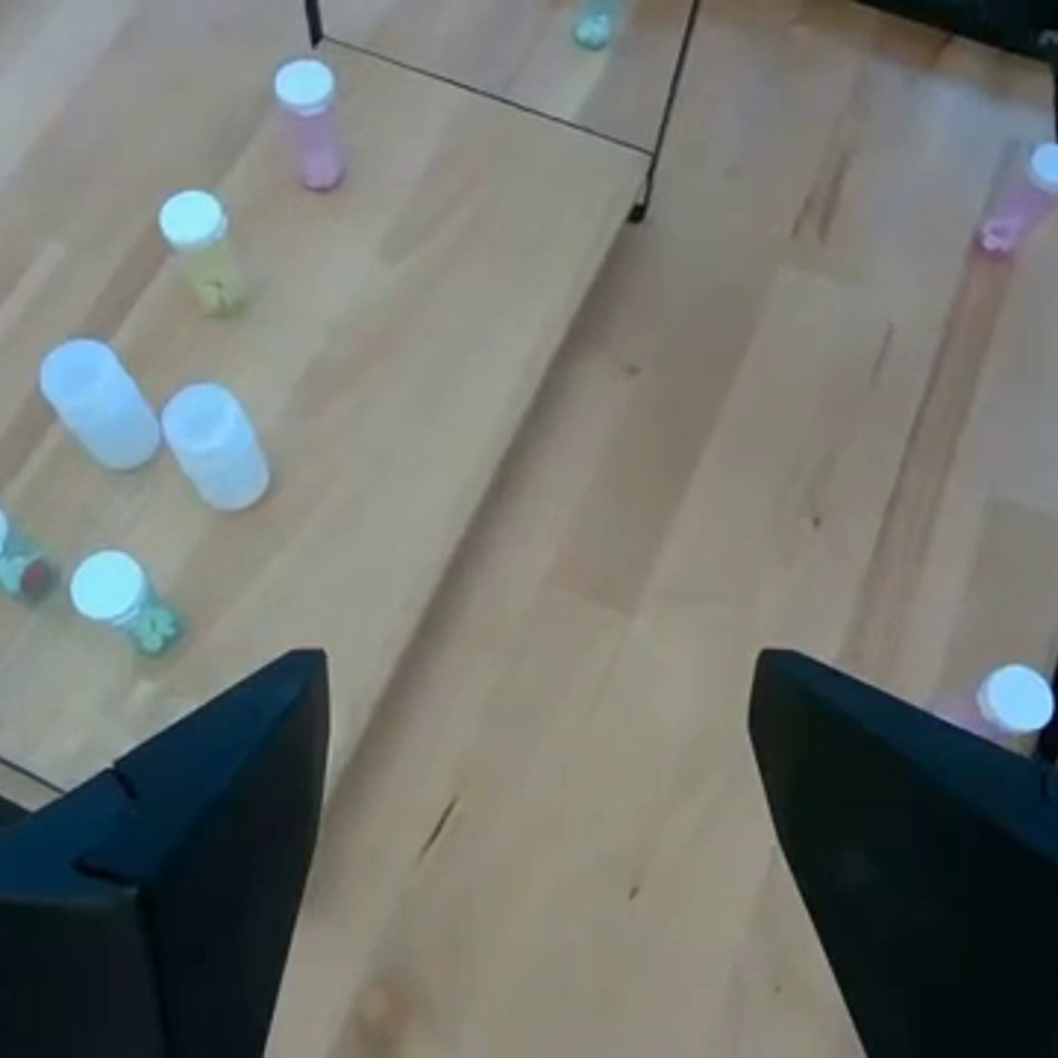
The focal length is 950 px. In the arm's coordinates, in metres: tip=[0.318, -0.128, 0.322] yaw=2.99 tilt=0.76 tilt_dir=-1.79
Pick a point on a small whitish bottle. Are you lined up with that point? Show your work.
Small whitish bottle: at (119, 601)
Where the gripper would land if lowered straight down: (433, 886)
Gap right in the picture: about -0.119 m
Gap up in the picture: about 0.093 m
Picture right, in the arm's axes = (cos(yaw), sin(yaw)) = (cos(2.99), sin(2.99)) = (-0.989, 0.151)
Picture up, in the arm's axes = (-sin(yaw), cos(yaw)) = (-0.151, -0.989)
Move = gap right * picture right + gap up * picture up = -0.119 * (-0.989, 0.151) + 0.093 * (-0.151, -0.989) = (0.104, -0.110) m
New position = tip + move = (0.318, -0.128) + (0.104, -0.110) = (0.422, -0.238) m
Length of the move = sqrt(0.104^2 + (-0.110)^2) = 0.151 m
Lined up (within 0.02 m)? 0.151 >= 0.02, so no
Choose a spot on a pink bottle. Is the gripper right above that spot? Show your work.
Pink bottle: at (307, 83)
Where the gripper would land if lowered straight down: (433, 886)
Gap right in the picture: about -0.063 m
Gap up in the picture: about 0.338 m
Picture right, in the arm's axes = (cos(yaw), sin(yaw)) = (cos(2.99), sin(2.99)) = (-0.989, 0.151)
Picture up, in the arm's axes = (-sin(yaw), cos(yaw)) = (-0.151, -0.989)
Move = gap right * picture right + gap up * picture up = -0.063 * (-0.989, 0.151) + 0.338 * (-0.151, -0.989) = (0.011, -0.344) m
New position = tip + move = (0.318, -0.128) + (0.011, -0.344) = (0.329, -0.472) m
Length of the move = sqrt(0.011^2 + (-0.344)^2) = 0.344 m
Lined up (within 0.02 m)? 0.344 >= 0.02, so no
